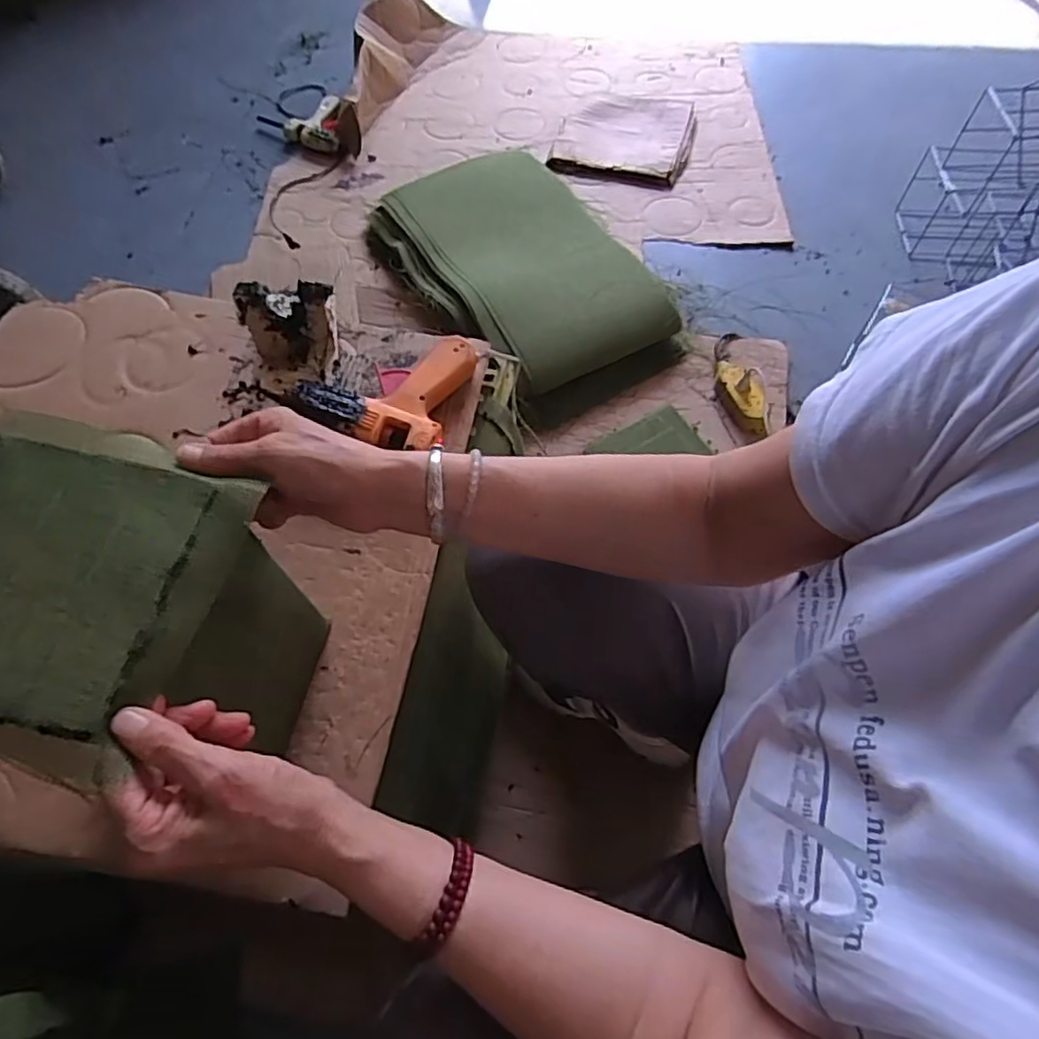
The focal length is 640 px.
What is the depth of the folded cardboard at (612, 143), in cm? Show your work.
Endpoints: (560, 127), (692, 147)
True size ≈ 30.0 cm
Size in pixels = √((692 − 560)² + (147 − 127)²) = 134 px
Distance = focal length × true size ÷ size in pixels = 640 × 30.0 ÷ 134 = 143.3 cm
